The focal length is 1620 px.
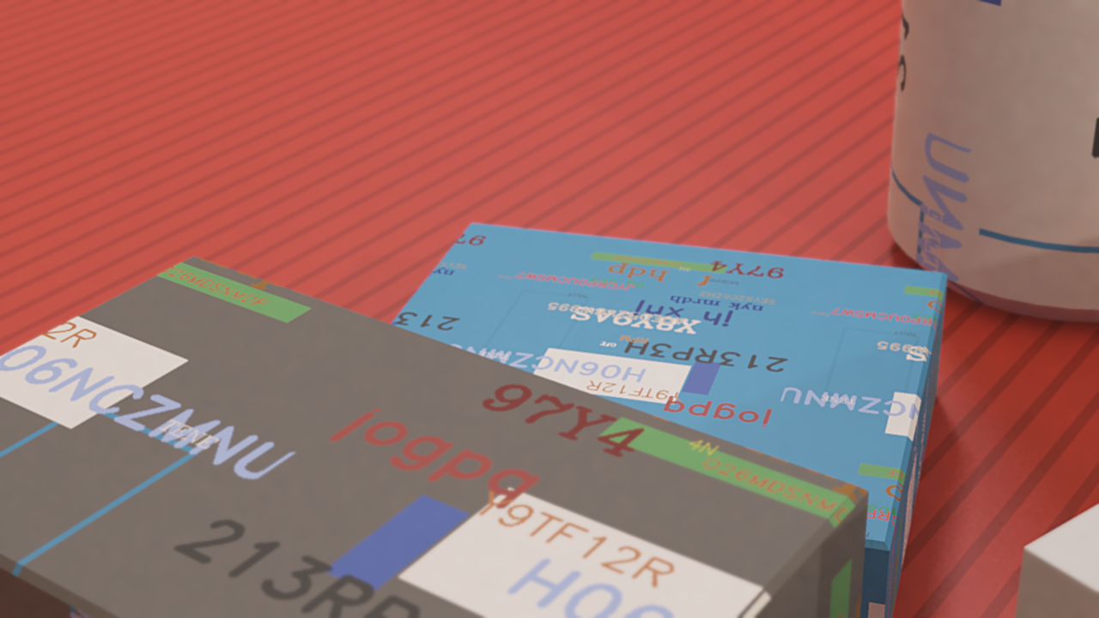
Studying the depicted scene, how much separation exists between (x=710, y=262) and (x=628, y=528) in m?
0.136

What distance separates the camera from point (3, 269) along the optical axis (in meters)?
0.349

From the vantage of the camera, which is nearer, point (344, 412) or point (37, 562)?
point (37, 562)

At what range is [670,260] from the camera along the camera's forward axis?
287 mm

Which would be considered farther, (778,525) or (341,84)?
(341,84)

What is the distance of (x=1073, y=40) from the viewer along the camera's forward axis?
28.2 cm

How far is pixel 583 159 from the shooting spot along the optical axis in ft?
1.280

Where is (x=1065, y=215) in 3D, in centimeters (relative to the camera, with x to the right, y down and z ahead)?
(9.5, -1.7, 29.7)

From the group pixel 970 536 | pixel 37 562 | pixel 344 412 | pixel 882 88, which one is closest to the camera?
pixel 37 562

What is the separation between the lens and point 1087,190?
11.55 inches

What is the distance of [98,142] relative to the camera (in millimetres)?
411

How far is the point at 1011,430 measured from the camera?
0.281 meters

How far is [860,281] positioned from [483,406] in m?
0.120

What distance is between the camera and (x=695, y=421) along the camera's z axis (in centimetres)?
24.1

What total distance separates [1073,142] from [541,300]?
3.96 inches

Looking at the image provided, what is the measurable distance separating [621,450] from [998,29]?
15.6 centimetres

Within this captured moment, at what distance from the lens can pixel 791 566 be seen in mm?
149

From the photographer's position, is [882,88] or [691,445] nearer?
[691,445]

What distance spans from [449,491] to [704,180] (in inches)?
8.89

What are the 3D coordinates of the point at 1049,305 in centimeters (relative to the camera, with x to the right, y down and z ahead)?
(9.5, -0.1, 30.6)

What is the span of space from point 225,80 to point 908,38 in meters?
0.208

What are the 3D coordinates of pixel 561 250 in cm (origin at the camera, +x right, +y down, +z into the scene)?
(0.2, -1.1, 29.2)

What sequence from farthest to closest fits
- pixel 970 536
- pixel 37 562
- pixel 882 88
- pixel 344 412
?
pixel 882 88 > pixel 970 536 > pixel 344 412 > pixel 37 562
